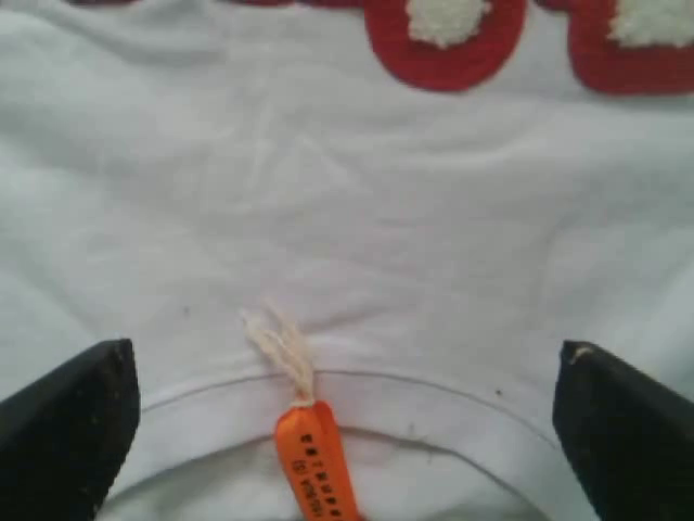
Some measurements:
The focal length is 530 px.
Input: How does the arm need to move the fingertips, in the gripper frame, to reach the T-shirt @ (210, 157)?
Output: 3.7 cm to the left; 4.2 cm up; 3.9 cm forward
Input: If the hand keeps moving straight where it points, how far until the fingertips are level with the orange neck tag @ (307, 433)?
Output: 1.3 cm
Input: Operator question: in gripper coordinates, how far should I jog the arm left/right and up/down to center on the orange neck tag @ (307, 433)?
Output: 1.2 cm to the left; 2.6 cm down
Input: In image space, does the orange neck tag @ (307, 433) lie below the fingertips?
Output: yes
